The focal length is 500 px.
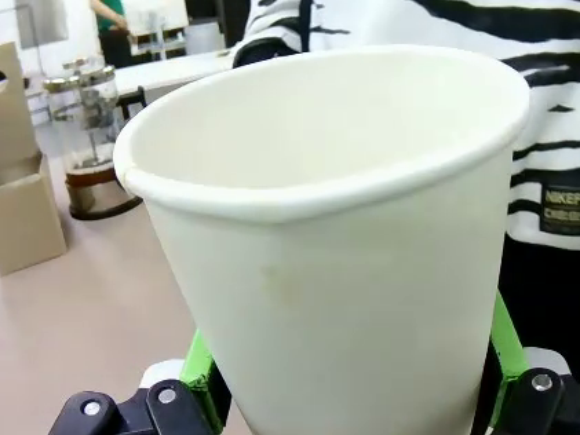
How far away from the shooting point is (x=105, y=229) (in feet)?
1.77

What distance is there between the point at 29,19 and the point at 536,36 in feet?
20.80

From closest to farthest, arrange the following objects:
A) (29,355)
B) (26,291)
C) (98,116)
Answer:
(29,355) → (26,291) → (98,116)

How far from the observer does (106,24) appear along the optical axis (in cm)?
380.7

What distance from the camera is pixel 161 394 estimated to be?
104 millimetres

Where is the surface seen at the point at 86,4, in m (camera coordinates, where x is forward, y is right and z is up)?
(5.488, -2.569, 2.577)

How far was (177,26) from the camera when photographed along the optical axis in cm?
480.8

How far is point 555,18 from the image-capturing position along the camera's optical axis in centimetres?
21.8

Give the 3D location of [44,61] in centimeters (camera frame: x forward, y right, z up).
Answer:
(543.3, -302.5, 184.7)

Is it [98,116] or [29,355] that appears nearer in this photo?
[29,355]

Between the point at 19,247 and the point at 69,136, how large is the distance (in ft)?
0.45

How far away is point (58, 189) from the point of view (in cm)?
68.3

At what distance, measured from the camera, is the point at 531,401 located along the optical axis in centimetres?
8.6

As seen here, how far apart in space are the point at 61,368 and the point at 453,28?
13.46 inches

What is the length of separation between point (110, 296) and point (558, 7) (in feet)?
1.29

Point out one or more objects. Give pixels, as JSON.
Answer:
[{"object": "glass jug", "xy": [92, 153]}, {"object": "white cup", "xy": [339, 271]}]

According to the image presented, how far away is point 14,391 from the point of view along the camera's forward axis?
12.11 inches
